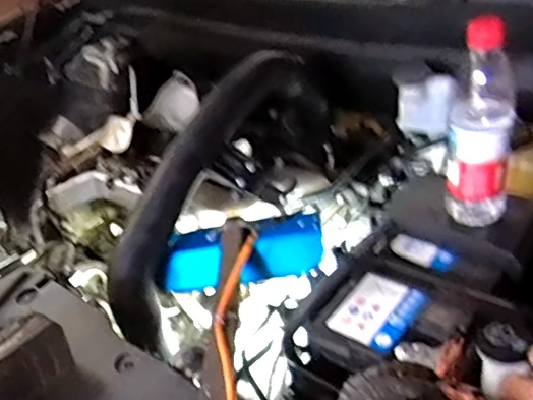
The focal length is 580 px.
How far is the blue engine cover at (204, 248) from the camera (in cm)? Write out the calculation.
Edge pixels: (163, 269), (323, 243)
Real size: about 22.4 cm
Size in pixels = sqrt((323 - 163)^2 + (269 - 243)^2) = 162 px
Depth = focal length * real size / size in pixels = 580 * 22.4 / 162 = 80.2 cm
